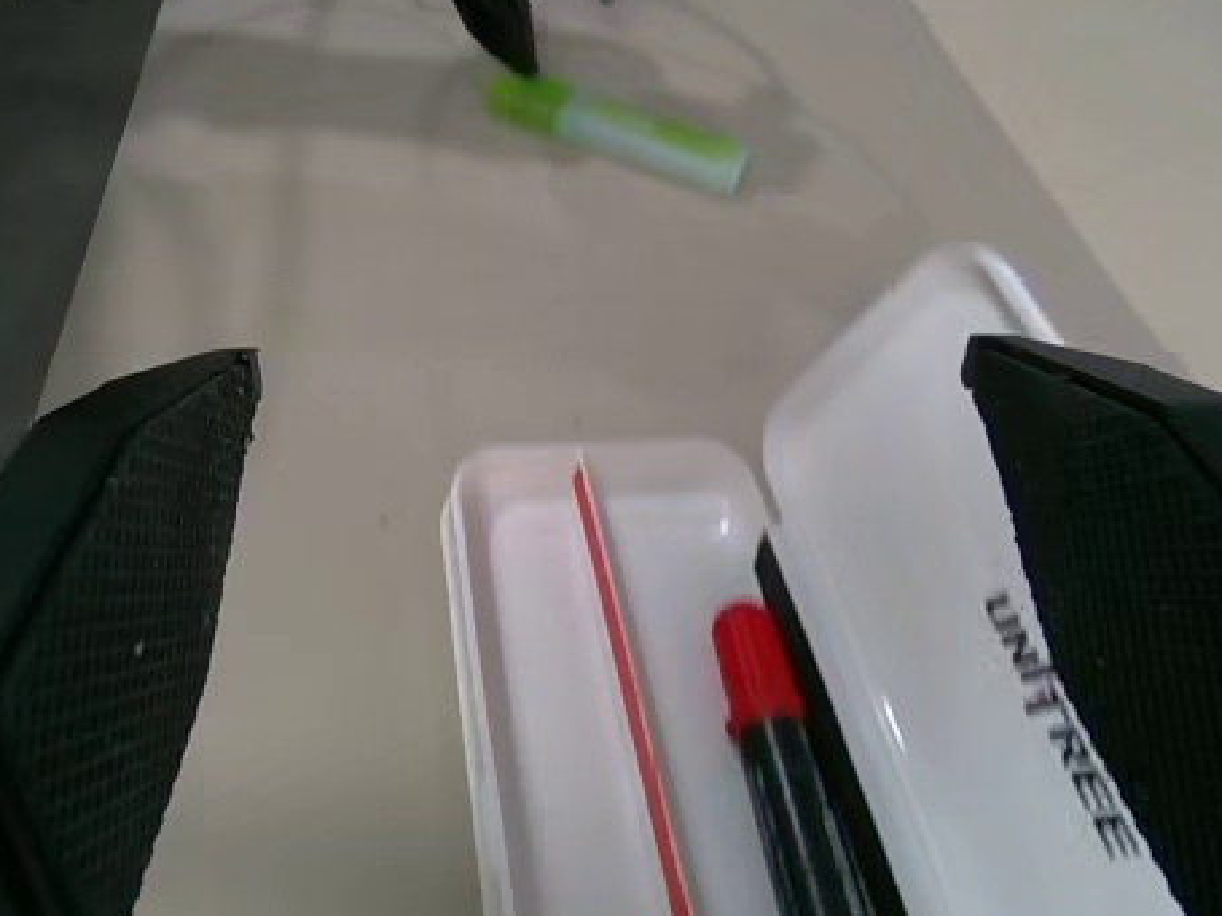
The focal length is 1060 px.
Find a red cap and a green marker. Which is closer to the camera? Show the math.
Red cap: at (758, 683), depth ≈ 24.8 cm
Green marker: at (543, 106), depth ≈ 42.3 cm
Depths: 24.8 < 42.3
Closer: red cap
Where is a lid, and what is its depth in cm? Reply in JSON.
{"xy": [952, 793], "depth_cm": 22.5}
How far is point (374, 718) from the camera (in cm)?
25.1
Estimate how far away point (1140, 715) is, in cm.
7.5
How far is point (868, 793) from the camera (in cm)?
23.7
